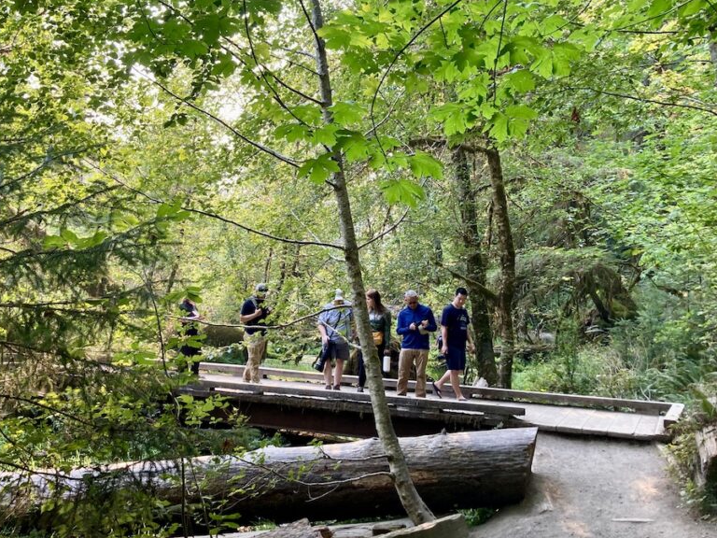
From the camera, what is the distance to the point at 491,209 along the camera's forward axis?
1383 cm

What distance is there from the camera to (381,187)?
3.59 metres

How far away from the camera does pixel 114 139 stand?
690 cm

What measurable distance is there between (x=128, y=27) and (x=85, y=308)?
3.45 m

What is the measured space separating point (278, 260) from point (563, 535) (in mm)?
8607

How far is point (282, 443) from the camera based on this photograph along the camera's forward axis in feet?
39.3

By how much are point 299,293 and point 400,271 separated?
15.7 ft

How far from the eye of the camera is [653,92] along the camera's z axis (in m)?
9.56

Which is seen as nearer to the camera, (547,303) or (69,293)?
(69,293)

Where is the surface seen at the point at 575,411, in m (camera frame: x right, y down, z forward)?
(4.17, 2.73, 11.24)

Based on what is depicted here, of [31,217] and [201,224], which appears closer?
[31,217]

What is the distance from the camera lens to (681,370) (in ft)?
43.5

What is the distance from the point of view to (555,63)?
136 inches

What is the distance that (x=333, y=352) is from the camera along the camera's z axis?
11.7 meters

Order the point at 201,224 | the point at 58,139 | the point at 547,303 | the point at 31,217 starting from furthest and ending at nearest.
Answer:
the point at 547,303 > the point at 201,224 > the point at 58,139 > the point at 31,217

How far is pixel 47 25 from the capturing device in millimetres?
5834

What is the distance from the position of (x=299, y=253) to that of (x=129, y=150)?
588 cm

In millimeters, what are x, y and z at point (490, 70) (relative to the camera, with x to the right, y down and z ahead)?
(876, -1324, 3719)

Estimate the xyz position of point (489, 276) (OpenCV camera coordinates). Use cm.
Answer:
(333, 18, 1454)

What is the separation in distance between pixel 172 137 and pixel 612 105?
667 centimetres

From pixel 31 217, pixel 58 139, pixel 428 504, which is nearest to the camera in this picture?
pixel 31 217

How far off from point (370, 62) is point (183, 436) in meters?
2.42

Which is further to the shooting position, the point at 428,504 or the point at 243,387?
the point at 243,387
